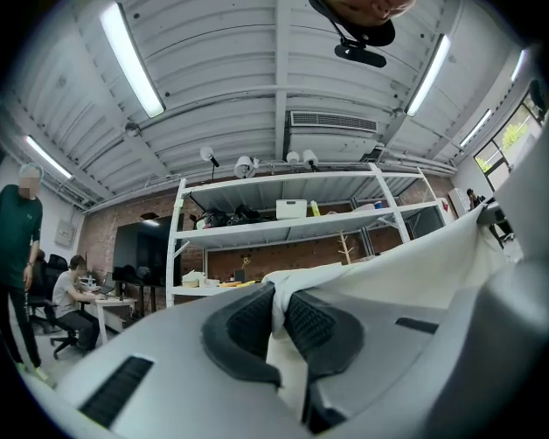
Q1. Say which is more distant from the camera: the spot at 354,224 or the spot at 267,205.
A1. The spot at 267,205

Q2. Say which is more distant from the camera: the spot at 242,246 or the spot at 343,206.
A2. The spot at 343,206

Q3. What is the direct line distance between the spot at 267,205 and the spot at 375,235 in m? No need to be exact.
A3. About 1.5 meters

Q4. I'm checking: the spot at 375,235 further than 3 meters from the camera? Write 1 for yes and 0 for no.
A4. 0

